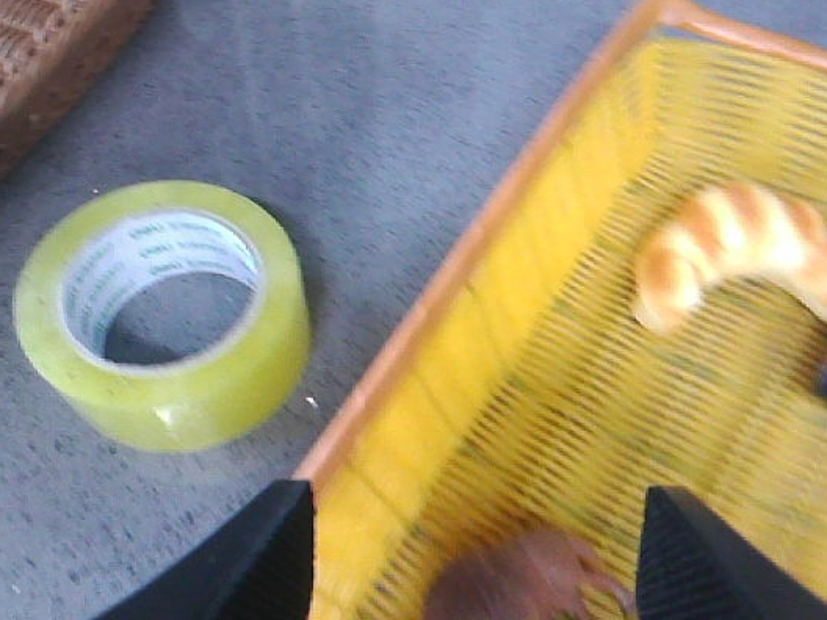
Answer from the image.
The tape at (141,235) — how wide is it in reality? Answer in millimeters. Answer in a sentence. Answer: The breadth of the tape at (141,235) is about 122 millimeters.
